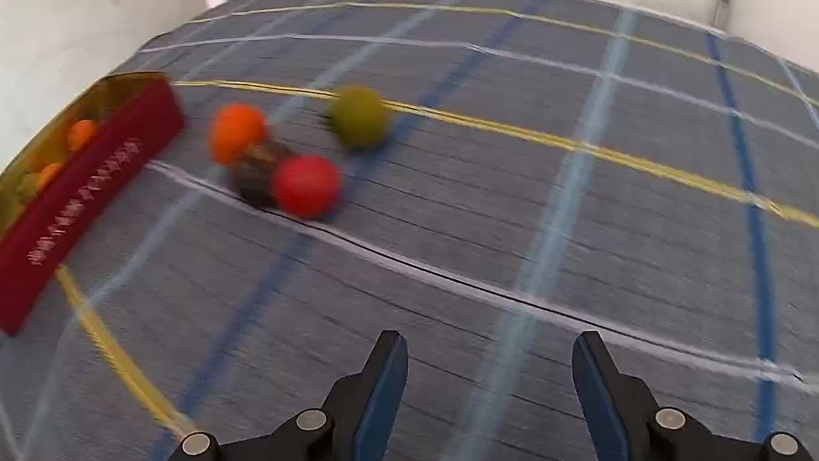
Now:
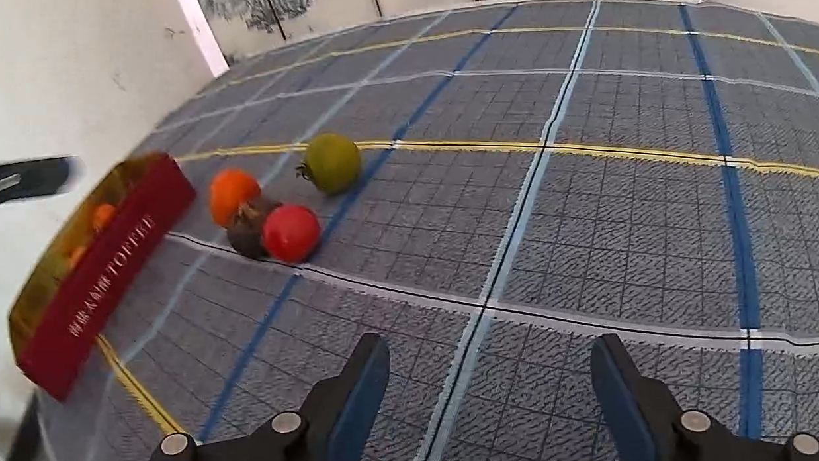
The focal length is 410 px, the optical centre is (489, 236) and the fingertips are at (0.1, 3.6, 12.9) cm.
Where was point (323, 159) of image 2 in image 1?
[351, 112]
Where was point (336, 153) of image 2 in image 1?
[365, 109]
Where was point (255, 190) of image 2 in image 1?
[263, 131]
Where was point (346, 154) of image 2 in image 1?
[374, 112]
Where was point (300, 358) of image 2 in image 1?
[307, 329]
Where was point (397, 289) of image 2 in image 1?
[426, 269]
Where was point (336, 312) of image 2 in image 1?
[353, 283]
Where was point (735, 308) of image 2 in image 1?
[754, 339]
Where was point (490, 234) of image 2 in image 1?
[527, 226]
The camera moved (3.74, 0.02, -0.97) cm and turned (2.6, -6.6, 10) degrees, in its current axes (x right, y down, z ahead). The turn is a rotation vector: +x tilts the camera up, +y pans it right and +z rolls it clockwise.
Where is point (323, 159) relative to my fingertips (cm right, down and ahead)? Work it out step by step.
In image 1: (351, 112)
Lens distortion: small
Corrected for the turn = (351, 112) rotated by (-2.6, 6.6, -10) degrees = (386, 156)
Shift in x = 386 - 323 = 63 px
Pixels from centre = 386 - 489 = -103 px
Depth = (focal length * move right - pixels from centre * move ahead) / shift = (410 * 3.74 - (-103) * (-0.97)) / 63 = (1533.4 - 99.91) / 63 = 1433.49 / 63 = 22.8 cm
Right of the camera ≈ -9.9 cm
Down from the camera ≈ -4.6 cm
Offset = (right, down, depth) - fingertips = (-9.9, -4.6, 22.8) - (0.1, 3.6, 12.9) = (-10.0, -8.2, 9.9) cm
Is that point where the fingertips would close? no
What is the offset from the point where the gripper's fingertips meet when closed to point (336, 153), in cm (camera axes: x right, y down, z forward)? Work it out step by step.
In image 1: (365, 109)
Lens distortion: small
Corrected for the turn = (365, 109) rotated by (-2.6, 6.6, -10) degrees = (398, 151)
Shift in x = 398 - 336 = 62 px
Pixels from centre = 398 - 489 = -91 px
Depth = (focal length * move right - pixels from centre * move ahead) / shift = (410 * 3.74 - (-91) * (-0.97)) / 62 = (1533.4 - 88.27) / 62 = 1445.13 / 62 = 23.3 cm
Right of the camera ≈ -9.2 cm
Down from the camera ≈ -5.0 cm
Offset = (right, down, depth) - fingertips = (-9.2, -5.0, 23.3) - (0.1, 3.6, 12.9) = (-9.3, -8.6, 10.4) cm
Is that point where the fingertips would close? no
